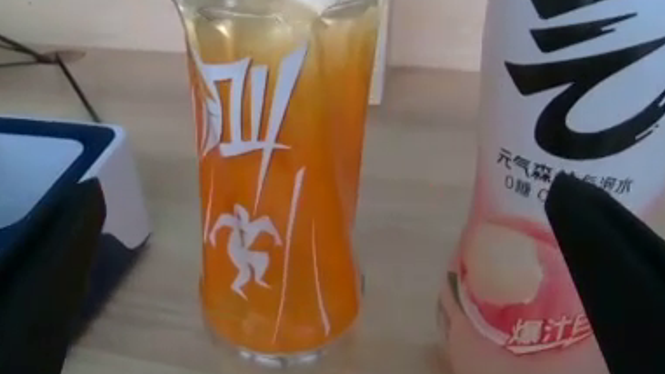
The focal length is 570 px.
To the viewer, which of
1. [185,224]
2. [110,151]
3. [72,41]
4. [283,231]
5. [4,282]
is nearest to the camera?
[4,282]

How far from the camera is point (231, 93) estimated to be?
167mm

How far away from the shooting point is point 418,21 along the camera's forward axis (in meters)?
0.53

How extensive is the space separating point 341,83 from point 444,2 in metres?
0.38

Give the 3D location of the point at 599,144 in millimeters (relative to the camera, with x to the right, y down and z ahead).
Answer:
(68, -11, 153)

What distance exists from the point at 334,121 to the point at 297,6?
0.131ft

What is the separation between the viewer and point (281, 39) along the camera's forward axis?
15.5 centimetres

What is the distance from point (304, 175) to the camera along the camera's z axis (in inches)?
7.24

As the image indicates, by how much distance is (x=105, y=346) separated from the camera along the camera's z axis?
24.7 cm

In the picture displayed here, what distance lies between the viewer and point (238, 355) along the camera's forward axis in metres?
0.25

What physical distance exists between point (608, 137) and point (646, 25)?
0.03 metres

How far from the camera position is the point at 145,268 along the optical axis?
29.2 cm

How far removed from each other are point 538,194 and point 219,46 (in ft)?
0.33

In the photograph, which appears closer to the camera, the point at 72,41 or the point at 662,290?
the point at 662,290

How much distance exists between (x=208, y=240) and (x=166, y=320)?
0.08 meters

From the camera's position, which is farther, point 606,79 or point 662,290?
point 606,79

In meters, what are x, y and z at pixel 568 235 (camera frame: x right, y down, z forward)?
(0.047, 0.010, 0.118)

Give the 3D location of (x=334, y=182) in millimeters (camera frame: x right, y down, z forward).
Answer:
(0, -1, 192)

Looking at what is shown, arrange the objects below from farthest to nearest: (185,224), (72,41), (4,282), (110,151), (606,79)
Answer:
(72,41) > (185,224) > (110,151) > (606,79) > (4,282)

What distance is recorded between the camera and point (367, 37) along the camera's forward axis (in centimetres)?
17.3

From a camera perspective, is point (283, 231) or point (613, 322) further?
point (283, 231)

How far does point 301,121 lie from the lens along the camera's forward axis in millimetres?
173

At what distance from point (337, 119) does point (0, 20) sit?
0.61 m
